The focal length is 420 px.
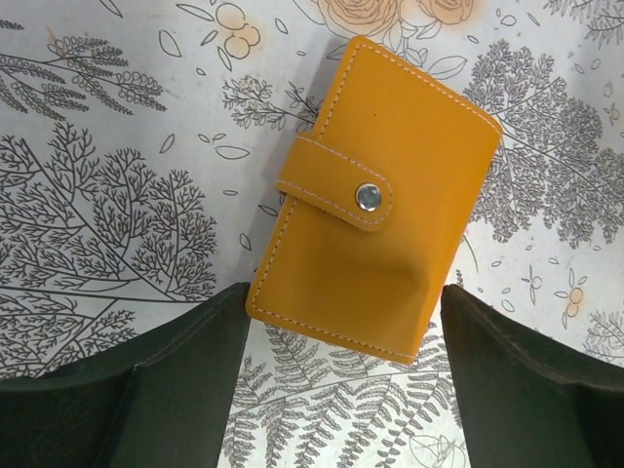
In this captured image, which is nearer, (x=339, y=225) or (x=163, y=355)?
(x=163, y=355)

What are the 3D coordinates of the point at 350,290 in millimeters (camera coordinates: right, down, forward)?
(14, 20, 147)

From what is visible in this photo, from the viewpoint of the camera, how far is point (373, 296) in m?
0.15

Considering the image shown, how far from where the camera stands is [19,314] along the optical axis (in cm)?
13.6

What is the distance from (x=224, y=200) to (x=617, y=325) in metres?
0.23

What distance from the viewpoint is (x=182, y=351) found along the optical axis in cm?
9.2

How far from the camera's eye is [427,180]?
15.2 centimetres

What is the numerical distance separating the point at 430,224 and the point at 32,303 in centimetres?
13.3

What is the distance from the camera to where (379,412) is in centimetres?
18.0

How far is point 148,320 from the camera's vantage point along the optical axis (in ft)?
0.48

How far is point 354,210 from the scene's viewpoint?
14.2 cm

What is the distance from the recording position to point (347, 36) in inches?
6.21

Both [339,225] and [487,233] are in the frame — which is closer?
[339,225]

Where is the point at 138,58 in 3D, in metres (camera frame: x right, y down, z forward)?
(-0.054, -0.056, 0.138)

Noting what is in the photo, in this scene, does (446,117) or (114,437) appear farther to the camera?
(446,117)

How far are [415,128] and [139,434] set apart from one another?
124 millimetres

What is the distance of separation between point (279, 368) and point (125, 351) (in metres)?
0.08

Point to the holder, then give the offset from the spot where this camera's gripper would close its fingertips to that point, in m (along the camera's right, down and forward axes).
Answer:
(381, 205), offset (0.012, -0.030, -0.004)
